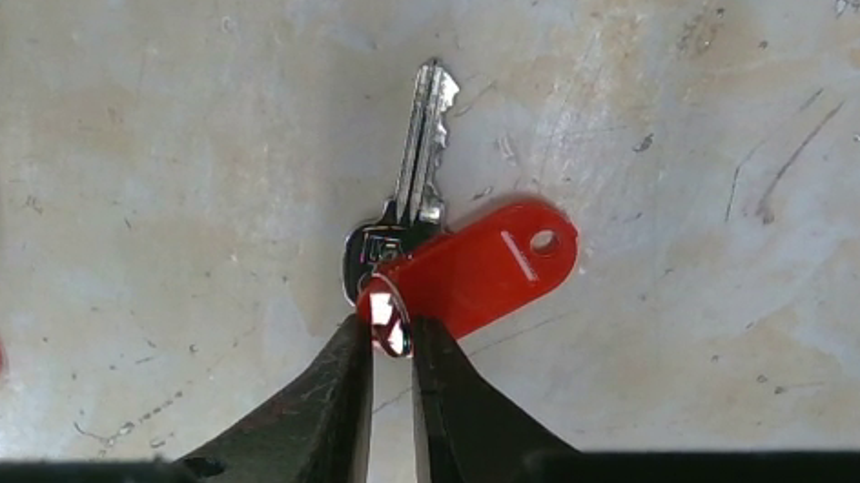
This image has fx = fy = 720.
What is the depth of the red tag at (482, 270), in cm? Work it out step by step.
Physical size ≈ 3.8 cm
Endpoints: (404, 310), (572, 226)
Size in pixels = √((572 − 404)² + (310 − 226)²) = 188 px
Depth = focal length × physical size ÷ size in pixels = 720 × 3.8 ÷ 188 = 14.6 cm
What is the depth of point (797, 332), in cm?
15.5
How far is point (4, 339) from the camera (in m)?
0.15
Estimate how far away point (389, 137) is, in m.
0.14
